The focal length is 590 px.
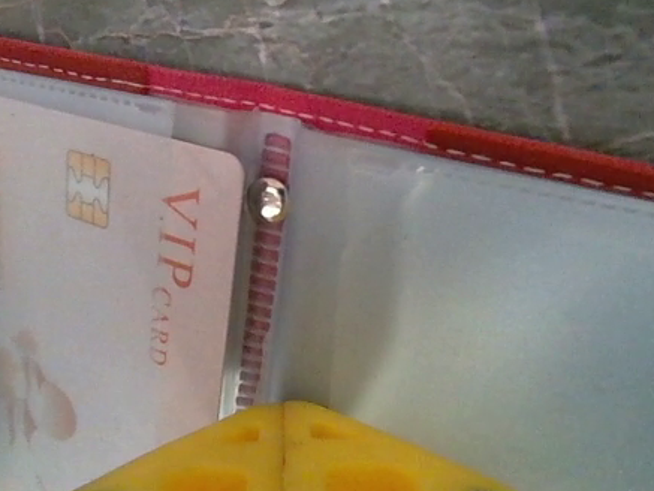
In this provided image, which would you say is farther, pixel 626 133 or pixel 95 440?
pixel 95 440

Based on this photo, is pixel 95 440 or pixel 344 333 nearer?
pixel 344 333

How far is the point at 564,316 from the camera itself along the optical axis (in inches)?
3.03

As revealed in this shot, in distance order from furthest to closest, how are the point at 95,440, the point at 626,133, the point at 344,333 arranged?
the point at 95,440, the point at 344,333, the point at 626,133

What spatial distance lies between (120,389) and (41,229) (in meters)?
0.033

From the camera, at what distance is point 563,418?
8.2 centimetres

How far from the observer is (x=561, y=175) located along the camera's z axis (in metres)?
0.072

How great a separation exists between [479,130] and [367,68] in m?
0.017

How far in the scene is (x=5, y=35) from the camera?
9.7 centimetres

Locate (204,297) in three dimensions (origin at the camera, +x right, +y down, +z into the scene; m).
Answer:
(-0.020, 0.008, 0.095)

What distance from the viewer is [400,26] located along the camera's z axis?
0.073 metres

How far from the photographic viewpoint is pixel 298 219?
8.6 cm

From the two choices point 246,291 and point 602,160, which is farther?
point 246,291

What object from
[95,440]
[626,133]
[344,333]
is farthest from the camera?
[95,440]

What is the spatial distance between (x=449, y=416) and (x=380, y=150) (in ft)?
0.132

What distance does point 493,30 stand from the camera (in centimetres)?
7.0

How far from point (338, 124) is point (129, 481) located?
52mm

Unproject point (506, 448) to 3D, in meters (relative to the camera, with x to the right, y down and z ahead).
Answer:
(0.025, 0.029, 0.087)

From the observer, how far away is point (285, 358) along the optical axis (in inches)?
3.74

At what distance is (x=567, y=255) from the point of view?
7.4 centimetres

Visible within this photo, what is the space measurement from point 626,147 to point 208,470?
0.063m

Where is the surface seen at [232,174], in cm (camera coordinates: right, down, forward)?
(-1.4, -1.1, 8.6)
